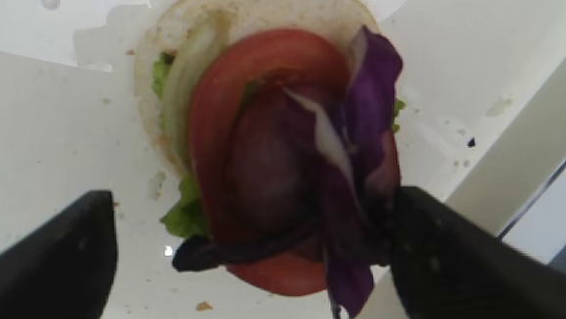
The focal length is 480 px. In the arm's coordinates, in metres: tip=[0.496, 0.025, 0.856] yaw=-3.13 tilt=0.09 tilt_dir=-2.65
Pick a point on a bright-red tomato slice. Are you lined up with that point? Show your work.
Bright-red tomato slice: pixel (250, 95)
Where the gripper would land: (249, 185)
Gap right in the picture ≈ 0.002 m
Gap up in the picture ≈ 0.023 m
Picture right, in the arm's axes = (cos(yaw), sin(yaw)) = (cos(-3.13), sin(-3.13)) = (-1.000, -0.012)
Picture up, in the arm's axes = (-sin(yaw), cos(yaw)) = (0.012, -1.000)
Move = gap right * picture right + gap up * picture up = 0.002 * (-1.000, -0.012) + 0.023 * (0.012, -1.000) = (-0.002, -0.023) m
New position = tip + move = (0.496, 0.025) + (-0.002, -0.023) = (0.494, 0.002) m
Distance to move = sqrt((-0.002)^2 + (-0.023)^2) = 0.023 m
Lined up (within 0.02 m)? 0.023 >= 0.02, so no
